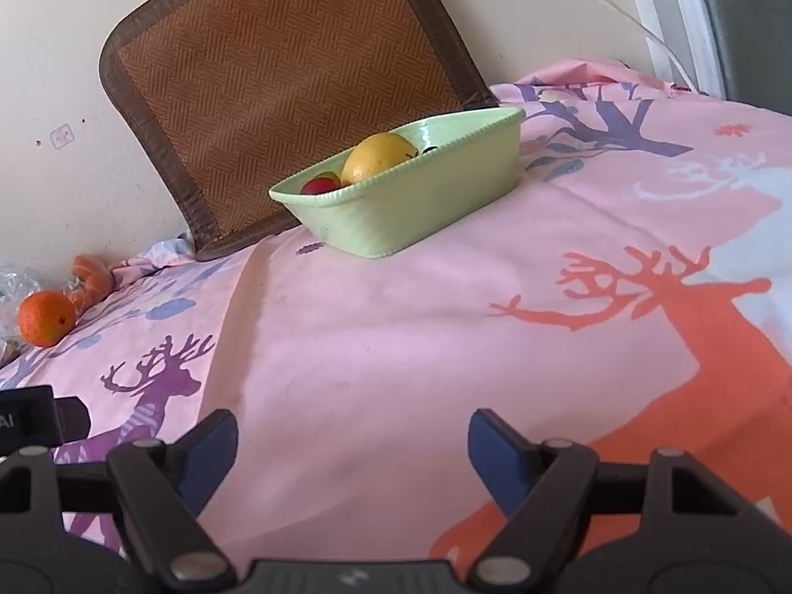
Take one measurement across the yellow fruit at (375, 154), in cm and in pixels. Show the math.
True size ≈ 5.2 cm
Edge pixels: (342, 169), (407, 140)
Size in the image = √((407 - 342)² + (169 - 140)²) = 71 px
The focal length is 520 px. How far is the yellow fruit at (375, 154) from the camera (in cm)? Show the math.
Depth = focal length × true size / size in the image = 520 × 5.2 / 71 = 38.1 cm
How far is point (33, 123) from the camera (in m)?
0.563
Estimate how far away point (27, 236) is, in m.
0.630
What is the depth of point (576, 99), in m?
0.461
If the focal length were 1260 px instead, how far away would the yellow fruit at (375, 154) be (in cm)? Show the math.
Depth = focal length × true size / size in the image = 1260 × 5.2 / 71 = 92.3 cm
